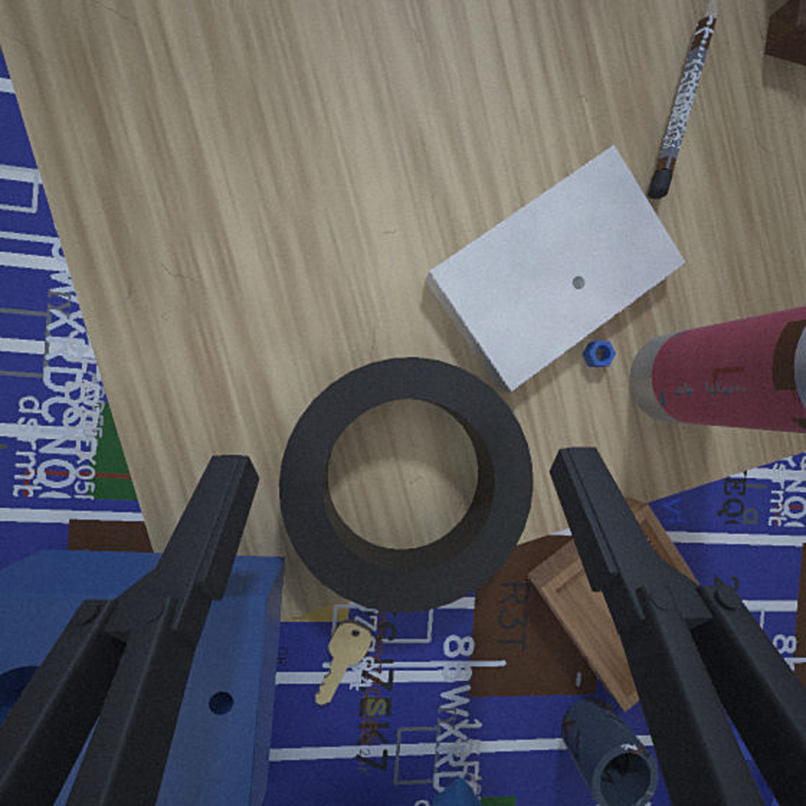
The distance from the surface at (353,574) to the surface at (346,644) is 4.9 centimetres.
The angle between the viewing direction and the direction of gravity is 7°.
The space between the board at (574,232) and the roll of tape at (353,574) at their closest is 0.9 centimetres.
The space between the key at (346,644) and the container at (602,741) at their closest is 11.4 centimetres.
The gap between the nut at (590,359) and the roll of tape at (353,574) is 5.6 centimetres.
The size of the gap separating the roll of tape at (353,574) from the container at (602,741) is 9.9 centimetres.
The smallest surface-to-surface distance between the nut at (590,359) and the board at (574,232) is 0.6 centimetres.
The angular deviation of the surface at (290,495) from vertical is 90°.
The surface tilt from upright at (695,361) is 0°.
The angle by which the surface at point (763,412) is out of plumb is 0°.
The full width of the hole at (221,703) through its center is 0.9 centimetres.
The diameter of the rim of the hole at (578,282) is 0.7 centimetres.
